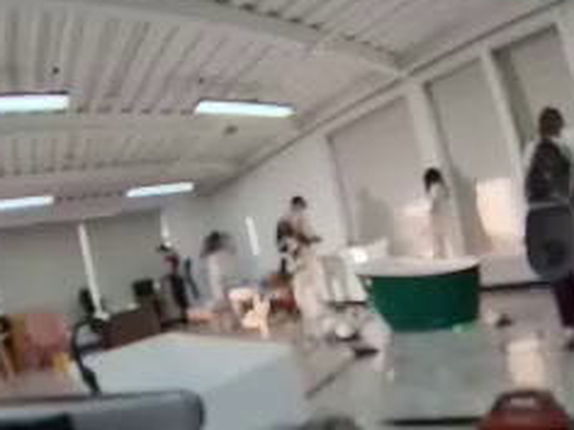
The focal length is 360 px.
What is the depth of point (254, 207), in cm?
655.9
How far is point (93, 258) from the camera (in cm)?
571.7
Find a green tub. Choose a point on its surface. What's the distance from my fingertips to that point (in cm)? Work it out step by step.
Where the fingertips would meet: at (302, 415), depth: about 10.7 cm
Green tub: at (421, 295), depth: about 291.5 cm
Ahead = object depth - fingertip depth = 291.5 - 10.7 = 280.8 cm
Right of the fingertips: about 79.2 cm
Down from the fingertips: about 37.2 cm
Straight-line distance = sqrt(ahead^2 + right^2 + down^2) = sqrt(280.8^2 + 79.2^2 + 37.2^2) = 294.1 cm
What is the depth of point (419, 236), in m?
4.437
